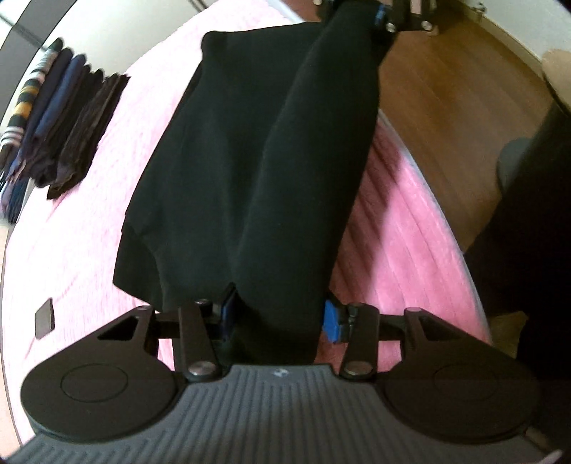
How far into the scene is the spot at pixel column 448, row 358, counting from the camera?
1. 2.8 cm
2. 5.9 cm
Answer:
2
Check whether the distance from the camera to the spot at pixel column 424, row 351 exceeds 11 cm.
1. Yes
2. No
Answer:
2
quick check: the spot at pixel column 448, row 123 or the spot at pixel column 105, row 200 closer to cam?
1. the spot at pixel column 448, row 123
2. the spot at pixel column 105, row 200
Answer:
2
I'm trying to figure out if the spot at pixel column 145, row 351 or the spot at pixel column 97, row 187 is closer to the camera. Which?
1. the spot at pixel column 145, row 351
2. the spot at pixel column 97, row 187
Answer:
1
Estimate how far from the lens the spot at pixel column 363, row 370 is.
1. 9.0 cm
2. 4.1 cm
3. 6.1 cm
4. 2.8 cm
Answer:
3
